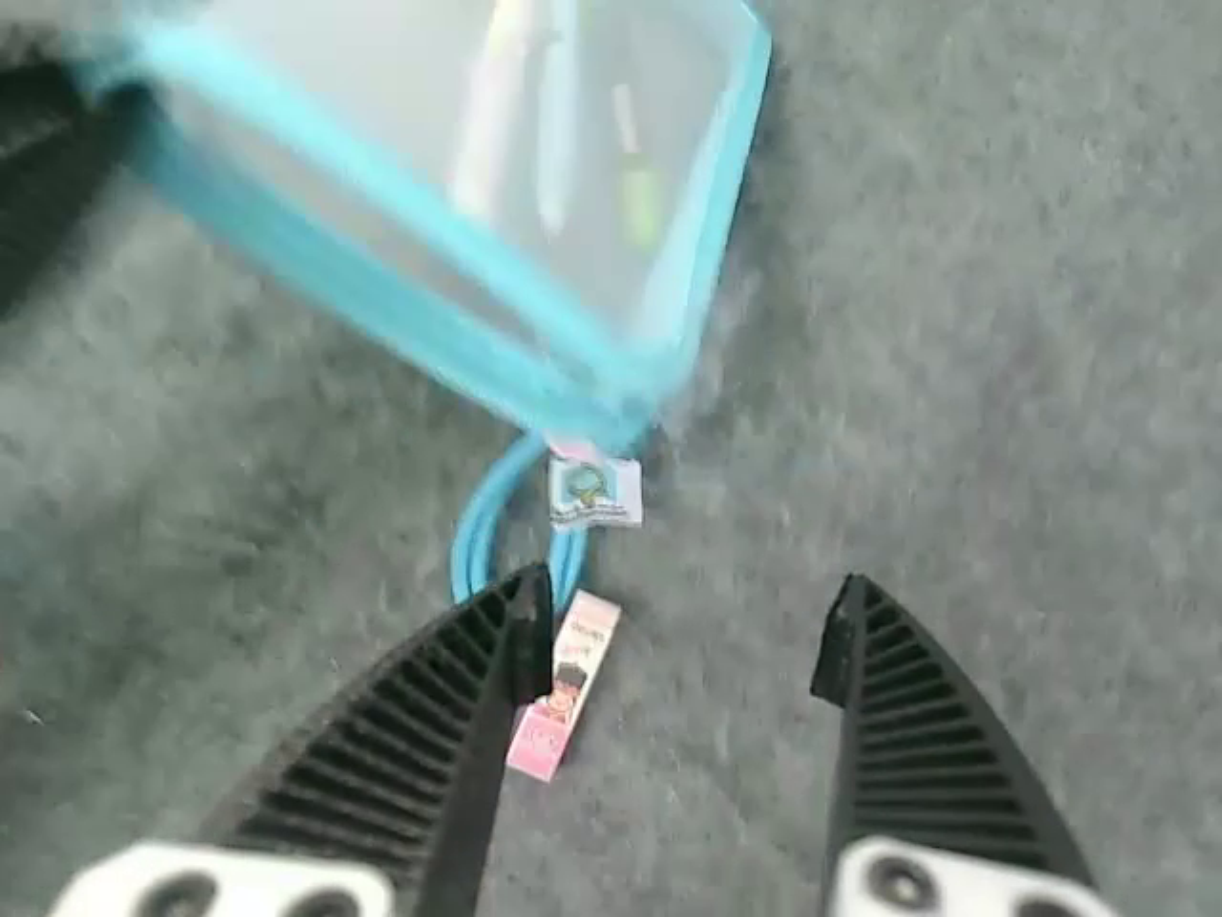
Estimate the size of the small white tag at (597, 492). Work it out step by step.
Real size ≈ 3.1 cm
Edge pixels: (550, 492), (640, 492)
Size in the image = 640 - 550 = 90 px
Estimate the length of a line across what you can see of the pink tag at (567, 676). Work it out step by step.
Real size ≈ 5.8 cm
Edge pixels: (526, 772), (600, 600)
Size in the image = √((600 - 526)² + (772 - 600)²) = 187 px
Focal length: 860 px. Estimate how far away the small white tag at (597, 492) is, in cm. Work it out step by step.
Depth = focal length · real size / size in the image = 860 · 3.1 / 90 = 29.6 cm
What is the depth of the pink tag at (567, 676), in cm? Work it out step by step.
Depth = focal length · real size / size in the image = 860 · 5.8 / 187 = 26.7 cm
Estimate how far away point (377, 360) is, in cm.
29.2
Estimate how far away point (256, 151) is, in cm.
17.2
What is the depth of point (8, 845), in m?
0.26
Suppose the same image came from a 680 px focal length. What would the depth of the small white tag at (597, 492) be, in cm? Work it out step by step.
Depth = focal length · real size / size in the image = 680 · 3.1 / 90 = 23.4 cm
